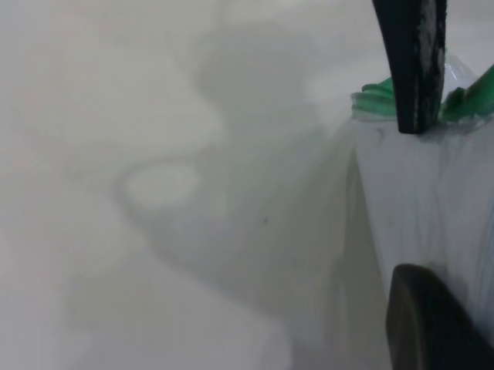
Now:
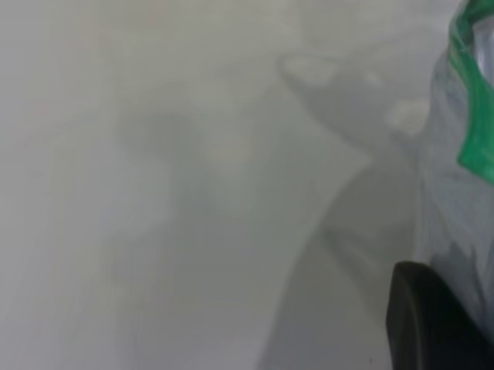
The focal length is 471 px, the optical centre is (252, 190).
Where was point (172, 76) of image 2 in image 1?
[53, 164]
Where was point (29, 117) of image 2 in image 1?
out of view
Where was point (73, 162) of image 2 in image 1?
out of view
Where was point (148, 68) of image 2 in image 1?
[23, 158]
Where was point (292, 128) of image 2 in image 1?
[198, 214]
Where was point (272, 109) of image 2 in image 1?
[173, 194]
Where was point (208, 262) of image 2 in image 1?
out of view
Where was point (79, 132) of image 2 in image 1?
out of view
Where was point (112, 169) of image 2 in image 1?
out of view
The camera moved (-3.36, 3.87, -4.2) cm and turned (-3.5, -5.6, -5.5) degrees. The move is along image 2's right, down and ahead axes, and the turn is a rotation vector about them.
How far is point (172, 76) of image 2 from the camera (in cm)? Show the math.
Same point in image 1: (53, 164)
Lens distortion: small
Without the rotation = (53, 164) rotated by (3.5, 5.6, 5.5) degrees = (109, 120)
Disparity in x = 109 - 172 = -63 px
Pixels from centre = 109 - 252 = -143 px
Depth = (focal length · move right - pixels from centre · move ahead) / disparity = (471 · (-3.36) - (-143) · (-4.2)) / (-63) = (-1582.56 - 600.6) / (-63) = -2183.16 / (-63) = 34.7 cm
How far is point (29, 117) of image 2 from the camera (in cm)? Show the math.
Same point in image 1: out of view, so can't triangulate
Depth by eye ≈ 32.7 cm
